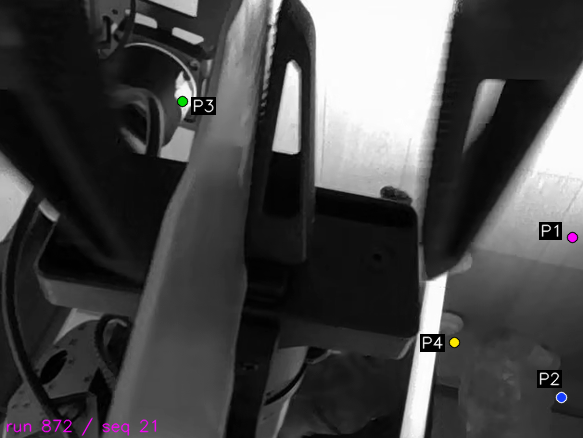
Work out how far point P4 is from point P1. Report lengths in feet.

2.1 feet

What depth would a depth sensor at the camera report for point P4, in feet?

6.4 feet

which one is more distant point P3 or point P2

point P2

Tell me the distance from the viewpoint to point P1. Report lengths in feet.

4.8 feet

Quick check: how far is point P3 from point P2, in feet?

6.5 feet

